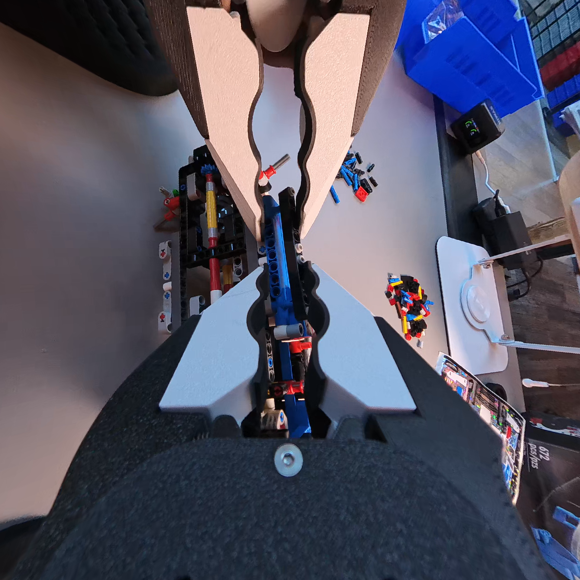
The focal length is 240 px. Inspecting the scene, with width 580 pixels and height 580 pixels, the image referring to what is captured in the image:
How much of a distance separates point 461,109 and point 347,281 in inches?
20.74

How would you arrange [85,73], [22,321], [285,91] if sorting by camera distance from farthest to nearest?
1. [285,91]
2. [85,73]
3. [22,321]

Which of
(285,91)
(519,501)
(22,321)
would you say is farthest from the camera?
(519,501)

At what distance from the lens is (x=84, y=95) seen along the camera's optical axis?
0.209 meters

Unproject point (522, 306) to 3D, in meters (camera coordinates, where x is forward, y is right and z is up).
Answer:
(1.965, 1.877, -0.133)

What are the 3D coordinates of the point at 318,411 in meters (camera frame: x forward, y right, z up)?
(0.141, 0.017, -0.070)

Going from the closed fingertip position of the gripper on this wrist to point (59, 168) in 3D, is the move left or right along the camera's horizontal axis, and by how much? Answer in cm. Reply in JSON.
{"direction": "left", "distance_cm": 18.3}

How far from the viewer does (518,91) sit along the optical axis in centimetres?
47.4

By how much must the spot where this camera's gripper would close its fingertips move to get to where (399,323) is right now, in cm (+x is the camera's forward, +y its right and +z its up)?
(18.1, 15.1, -6.1)

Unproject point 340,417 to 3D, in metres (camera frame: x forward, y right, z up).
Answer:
(0.071, 0.015, -0.037)

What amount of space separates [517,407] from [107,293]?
24.85 inches

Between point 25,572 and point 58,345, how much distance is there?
18.2 cm

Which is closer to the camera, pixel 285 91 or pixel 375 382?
pixel 375 382

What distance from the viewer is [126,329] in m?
0.194

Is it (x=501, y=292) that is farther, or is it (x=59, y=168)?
(x=501, y=292)

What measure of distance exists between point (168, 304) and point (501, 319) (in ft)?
1.832

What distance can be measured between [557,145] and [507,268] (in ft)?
14.914

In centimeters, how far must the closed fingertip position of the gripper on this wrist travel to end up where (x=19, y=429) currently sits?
20.5

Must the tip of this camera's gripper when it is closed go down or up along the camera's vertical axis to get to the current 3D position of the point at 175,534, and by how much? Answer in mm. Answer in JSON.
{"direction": "down", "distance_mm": 55}

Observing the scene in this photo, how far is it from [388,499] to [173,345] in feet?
0.230

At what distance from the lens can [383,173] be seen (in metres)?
0.376

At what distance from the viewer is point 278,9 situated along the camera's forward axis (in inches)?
4.06

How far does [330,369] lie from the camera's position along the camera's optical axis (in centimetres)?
7.3

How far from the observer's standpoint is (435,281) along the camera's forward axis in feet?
1.265

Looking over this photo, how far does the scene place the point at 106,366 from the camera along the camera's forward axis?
18.4 cm

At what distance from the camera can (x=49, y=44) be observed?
20.1 cm

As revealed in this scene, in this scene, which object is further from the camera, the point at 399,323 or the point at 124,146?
the point at 399,323
